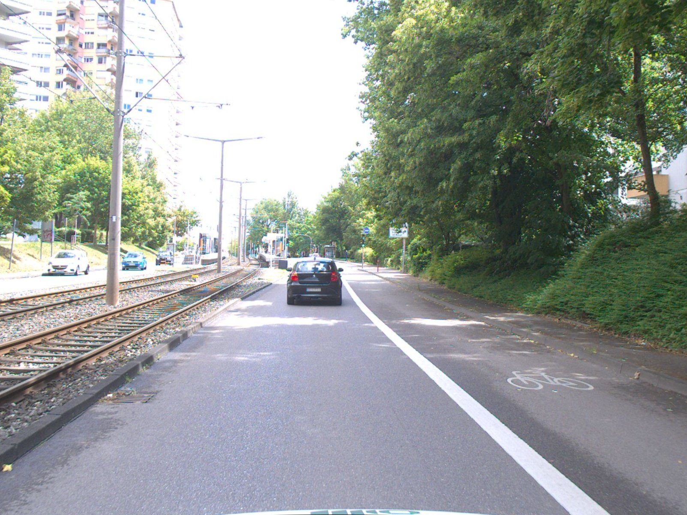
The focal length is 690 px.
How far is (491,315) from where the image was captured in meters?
17.1

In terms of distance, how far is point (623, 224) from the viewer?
16113 millimetres

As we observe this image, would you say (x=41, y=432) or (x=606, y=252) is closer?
(x=41, y=432)

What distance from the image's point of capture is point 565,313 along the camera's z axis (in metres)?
16.5

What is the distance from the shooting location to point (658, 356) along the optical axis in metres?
10.3

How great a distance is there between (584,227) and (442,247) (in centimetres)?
1597

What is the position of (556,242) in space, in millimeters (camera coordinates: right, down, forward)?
(6278, -435, 20597)

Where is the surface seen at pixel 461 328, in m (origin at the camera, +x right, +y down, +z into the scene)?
(2.56, 1.47, 15.17)

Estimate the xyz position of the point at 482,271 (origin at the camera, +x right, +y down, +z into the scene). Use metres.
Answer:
(6.08, 0.56, 30.52)

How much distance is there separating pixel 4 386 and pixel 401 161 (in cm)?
1382

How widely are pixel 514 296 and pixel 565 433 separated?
1452 cm

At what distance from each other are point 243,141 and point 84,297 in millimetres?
32551

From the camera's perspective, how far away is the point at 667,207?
1556 centimetres

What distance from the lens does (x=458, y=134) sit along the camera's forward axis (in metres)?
19.4

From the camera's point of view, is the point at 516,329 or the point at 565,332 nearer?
the point at 565,332

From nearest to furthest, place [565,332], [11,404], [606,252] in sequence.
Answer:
[11,404] < [565,332] < [606,252]

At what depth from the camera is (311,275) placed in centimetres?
2035

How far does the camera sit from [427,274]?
41.8m

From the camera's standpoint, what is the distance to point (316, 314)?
1790 centimetres

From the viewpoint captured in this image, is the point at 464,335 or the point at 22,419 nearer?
the point at 22,419

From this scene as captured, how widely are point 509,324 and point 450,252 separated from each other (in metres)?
22.7

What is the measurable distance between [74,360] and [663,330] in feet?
31.5

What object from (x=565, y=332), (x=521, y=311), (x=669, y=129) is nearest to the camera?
(x=565, y=332)
